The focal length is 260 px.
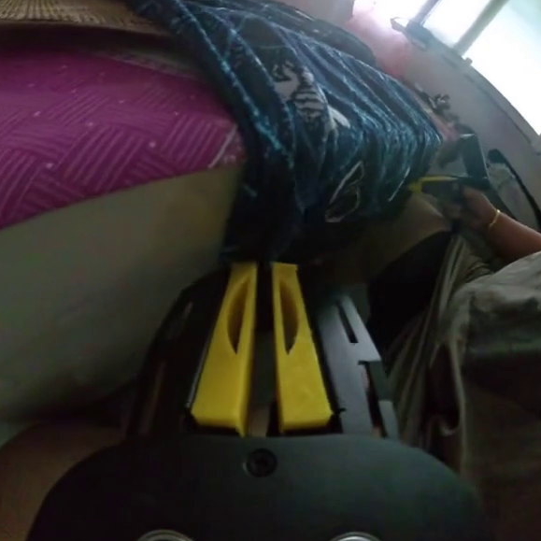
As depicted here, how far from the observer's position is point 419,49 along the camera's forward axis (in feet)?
4.042

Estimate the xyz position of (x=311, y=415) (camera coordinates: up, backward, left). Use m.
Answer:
(-0.038, -0.063, -0.011)

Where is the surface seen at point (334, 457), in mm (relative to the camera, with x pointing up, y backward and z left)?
(-40, -48, -14)

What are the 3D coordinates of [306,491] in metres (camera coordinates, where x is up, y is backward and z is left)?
(-0.044, -0.042, -0.007)

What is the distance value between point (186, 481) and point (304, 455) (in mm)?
25

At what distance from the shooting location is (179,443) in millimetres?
50

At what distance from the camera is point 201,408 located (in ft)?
0.209

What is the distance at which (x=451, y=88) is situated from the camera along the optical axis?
1240 mm

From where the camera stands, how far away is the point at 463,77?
1.178m

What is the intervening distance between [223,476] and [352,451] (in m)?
0.028

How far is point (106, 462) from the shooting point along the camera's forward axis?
44 millimetres

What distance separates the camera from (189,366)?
7.4cm

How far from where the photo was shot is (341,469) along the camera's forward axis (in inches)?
1.79

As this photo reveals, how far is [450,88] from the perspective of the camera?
1.243 m
